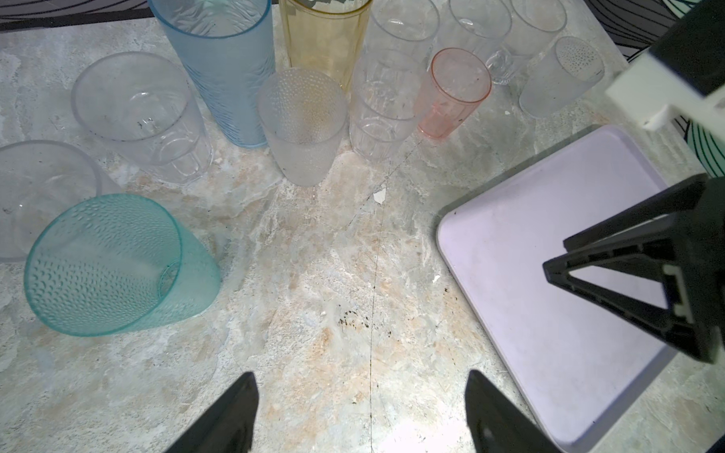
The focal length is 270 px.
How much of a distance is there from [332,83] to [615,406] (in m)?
0.443

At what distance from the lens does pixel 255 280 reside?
0.276 metres

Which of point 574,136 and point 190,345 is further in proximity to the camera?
point 574,136

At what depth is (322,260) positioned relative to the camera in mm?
294

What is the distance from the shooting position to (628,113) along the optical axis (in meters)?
0.134

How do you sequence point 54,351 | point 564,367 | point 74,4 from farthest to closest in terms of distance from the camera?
point 74,4
point 564,367
point 54,351

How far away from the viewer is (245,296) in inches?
10.61

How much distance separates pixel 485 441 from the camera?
3.14 inches

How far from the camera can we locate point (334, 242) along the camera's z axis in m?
0.302

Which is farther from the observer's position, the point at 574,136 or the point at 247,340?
the point at 574,136

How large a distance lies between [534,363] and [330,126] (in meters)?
0.318

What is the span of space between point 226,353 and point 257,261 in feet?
0.276

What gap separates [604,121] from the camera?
44.1cm

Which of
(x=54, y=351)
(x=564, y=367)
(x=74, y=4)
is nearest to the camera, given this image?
(x=54, y=351)

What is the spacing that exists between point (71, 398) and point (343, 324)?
23.4cm

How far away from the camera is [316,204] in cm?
31.1

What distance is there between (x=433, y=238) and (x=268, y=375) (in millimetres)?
221

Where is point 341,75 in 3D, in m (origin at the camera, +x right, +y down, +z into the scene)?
(-0.021, -0.142, 0.272)

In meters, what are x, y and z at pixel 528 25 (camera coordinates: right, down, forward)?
(0.204, -0.231, 0.334)

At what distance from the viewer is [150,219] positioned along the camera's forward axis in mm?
191

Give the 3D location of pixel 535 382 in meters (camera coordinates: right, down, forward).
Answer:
(0.188, 0.159, 0.293)

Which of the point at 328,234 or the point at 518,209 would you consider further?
the point at 518,209

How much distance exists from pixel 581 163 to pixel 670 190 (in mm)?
288
